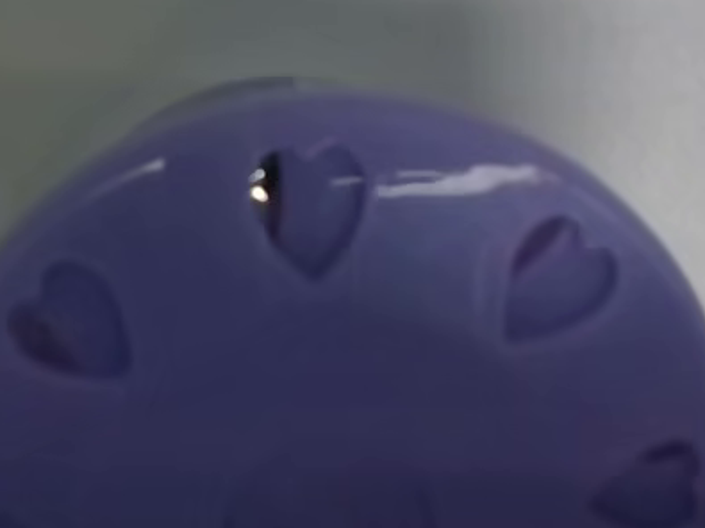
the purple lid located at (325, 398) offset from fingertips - Right by 0.2 inches; up by 1.0 inches; back by 0.9 inches.
